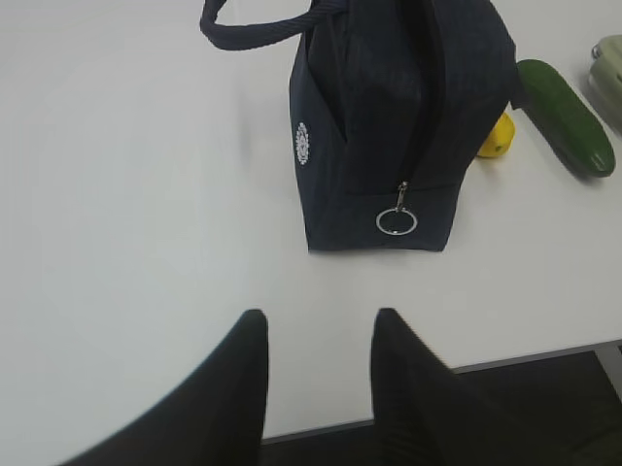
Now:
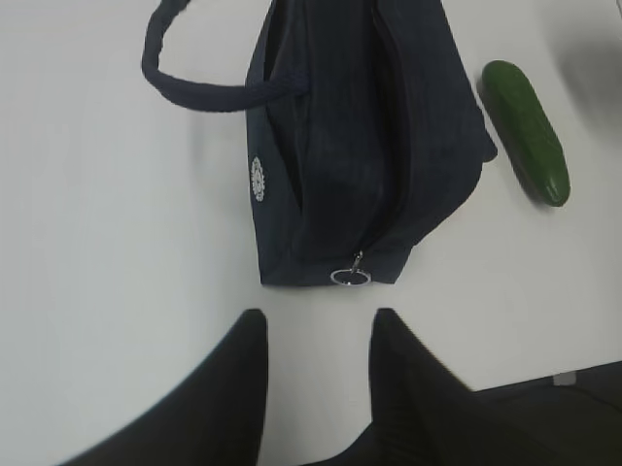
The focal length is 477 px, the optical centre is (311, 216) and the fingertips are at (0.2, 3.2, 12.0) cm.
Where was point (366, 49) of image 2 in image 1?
out of view
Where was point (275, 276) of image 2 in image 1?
[321, 228]
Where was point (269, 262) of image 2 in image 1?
[315, 218]
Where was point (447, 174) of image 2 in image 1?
[482, 78]
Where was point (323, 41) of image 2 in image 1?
out of view
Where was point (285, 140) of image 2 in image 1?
[326, 82]
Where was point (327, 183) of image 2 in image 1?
[367, 89]
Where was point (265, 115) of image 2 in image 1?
[307, 69]
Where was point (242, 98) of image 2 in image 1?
[285, 28]
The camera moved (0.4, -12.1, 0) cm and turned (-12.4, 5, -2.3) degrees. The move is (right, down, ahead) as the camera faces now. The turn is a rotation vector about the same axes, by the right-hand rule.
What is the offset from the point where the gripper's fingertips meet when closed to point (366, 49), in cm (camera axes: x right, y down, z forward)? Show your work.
In image 1: out of view, so can't triangulate
Depth ~ 28.5 cm
Right of the camera = (x - centre x) * depth / focal length = (366 - 311) * 28.5 / 477 = 3.3 cm
Down from the camera = (y - centre y) * depth / focal length = (49 - 216) * 28.5 / 477 = -10.0 cm
Offset = (right, down, depth) - fingertips = (3.3, -10.0, 28.5) - (0.2, 3.2, 12.0) = (3.1, -13.2, 16.5) cm
Between the fingers? no
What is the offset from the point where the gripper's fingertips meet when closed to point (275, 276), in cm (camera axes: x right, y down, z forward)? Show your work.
In image 1: (321, 228)
Lens distortion: small
With the camera's turn undone = (321, 228) rotated by (12.4, -5, 2.3) degrees = (281, 123)
Parallax in y = 123 - 276 = -153 px
Pixels from centre = 123 - 216 = -93 px
Depth = (focal length * move down - pixels from centre * move ahead) / parallax = (477 * (-12.1) - (-93) * 0) / (-153) = (-5771.7 - 0) / (-153) = -5771.7 / (-153) = 37.7 cm
Right of the camera = (x - centre x) * depth / focal length = (275 - 311) * 37.7 / 477 = -2.8 cm
Down from the camera = (y - centre y) * depth / focal length = (276 - 216) * 37.7 / 477 = 4.7 cm
Offset = (right, down, depth) - fingertips = (-2.8, 4.7, 37.7) - (0.2, 3.2, 12.0) = (-3.0, 1.5, 25.7) cm
Between the fingers? no
